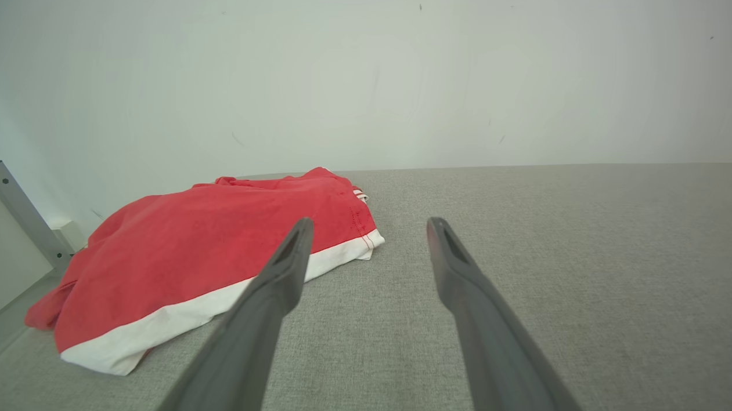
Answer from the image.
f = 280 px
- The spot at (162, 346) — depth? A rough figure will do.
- 0.21 m
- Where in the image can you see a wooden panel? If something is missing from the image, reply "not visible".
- not visible
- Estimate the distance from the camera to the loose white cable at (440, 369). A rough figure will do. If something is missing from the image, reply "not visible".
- not visible
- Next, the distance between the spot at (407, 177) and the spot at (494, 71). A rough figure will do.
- 0.32 m
